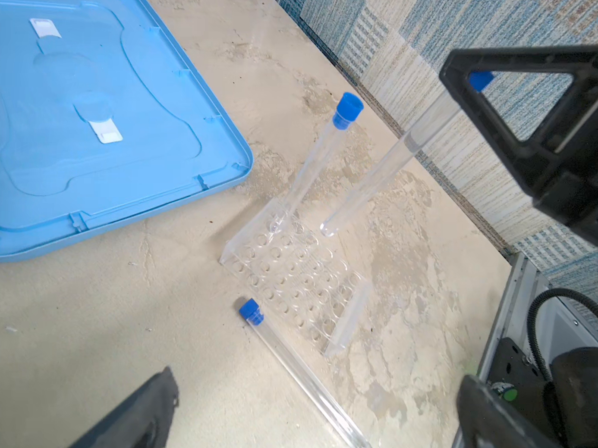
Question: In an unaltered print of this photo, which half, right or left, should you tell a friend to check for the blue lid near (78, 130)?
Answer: left

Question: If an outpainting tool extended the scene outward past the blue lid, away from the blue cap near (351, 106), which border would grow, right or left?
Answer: left

